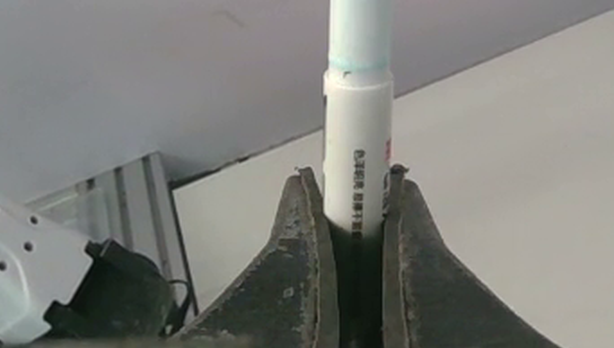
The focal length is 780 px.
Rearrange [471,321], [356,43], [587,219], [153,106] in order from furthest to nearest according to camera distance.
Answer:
1. [153,106]
2. [587,219]
3. [356,43]
4. [471,321]

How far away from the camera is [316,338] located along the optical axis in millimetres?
80

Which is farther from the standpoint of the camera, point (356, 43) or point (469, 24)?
point (469, 24)

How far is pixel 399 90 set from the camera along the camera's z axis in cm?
84.4

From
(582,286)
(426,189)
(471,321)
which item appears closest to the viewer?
(471,321)

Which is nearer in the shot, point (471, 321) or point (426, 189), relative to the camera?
point (471, 321)

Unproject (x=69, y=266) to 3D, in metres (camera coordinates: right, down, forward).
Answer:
(-0.138, 0.053, 0.473)

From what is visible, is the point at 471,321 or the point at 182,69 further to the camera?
the point at 182,69

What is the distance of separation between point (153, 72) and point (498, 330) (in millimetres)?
714

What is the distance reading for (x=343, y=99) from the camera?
0.110 metres

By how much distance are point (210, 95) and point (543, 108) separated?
12.95 inches

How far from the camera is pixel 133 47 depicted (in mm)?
741

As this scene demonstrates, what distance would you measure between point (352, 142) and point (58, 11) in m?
0.649

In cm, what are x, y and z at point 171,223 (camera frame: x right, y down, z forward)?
(-12.2, 4.3, 72.8)

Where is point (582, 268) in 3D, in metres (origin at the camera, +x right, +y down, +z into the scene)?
(0.204, 0.069, 0.565)

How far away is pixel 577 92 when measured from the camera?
0.708 meters

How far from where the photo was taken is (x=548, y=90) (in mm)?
719

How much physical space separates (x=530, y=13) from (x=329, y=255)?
31.11 inches

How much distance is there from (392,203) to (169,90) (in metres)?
0.678

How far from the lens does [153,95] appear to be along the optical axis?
0.777 m

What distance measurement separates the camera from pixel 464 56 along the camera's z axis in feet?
2.762

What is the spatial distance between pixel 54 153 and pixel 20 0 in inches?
6.49

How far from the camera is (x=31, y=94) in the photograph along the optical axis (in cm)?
74.5
